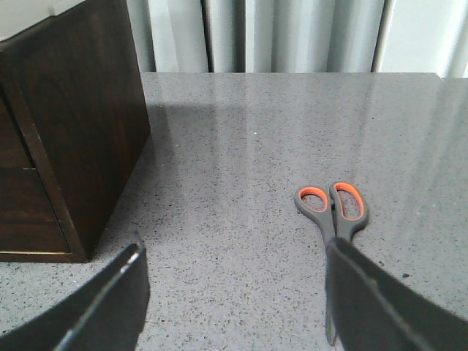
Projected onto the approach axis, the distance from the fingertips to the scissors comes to twenty-three centimetres.
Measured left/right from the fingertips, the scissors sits ten centimetres to the right.
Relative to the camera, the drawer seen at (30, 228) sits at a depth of thirty-two centimetres.
